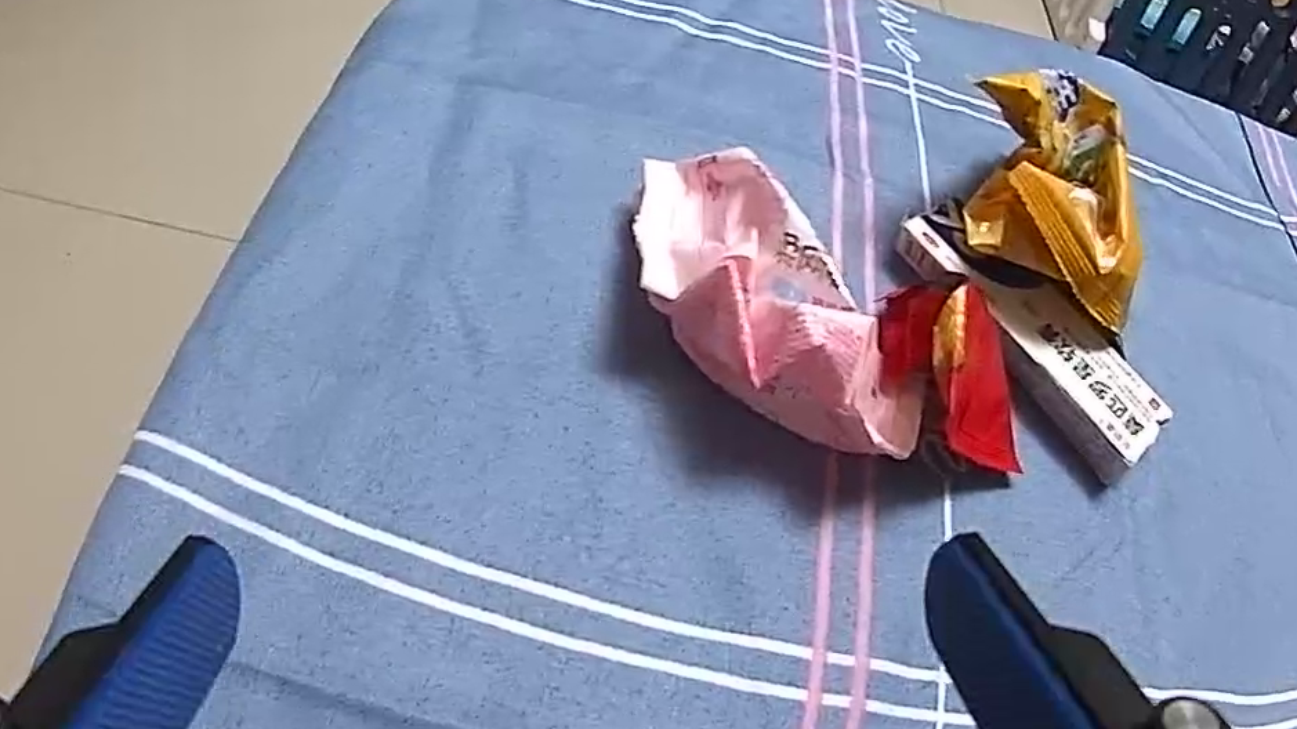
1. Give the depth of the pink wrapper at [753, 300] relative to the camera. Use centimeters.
About 25.1 cm.
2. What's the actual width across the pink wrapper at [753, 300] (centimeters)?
About 5.5 cm.
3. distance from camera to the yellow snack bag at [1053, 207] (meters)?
About 0.275 m.
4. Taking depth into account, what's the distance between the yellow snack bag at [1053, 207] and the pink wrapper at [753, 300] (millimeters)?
About 128 mm.
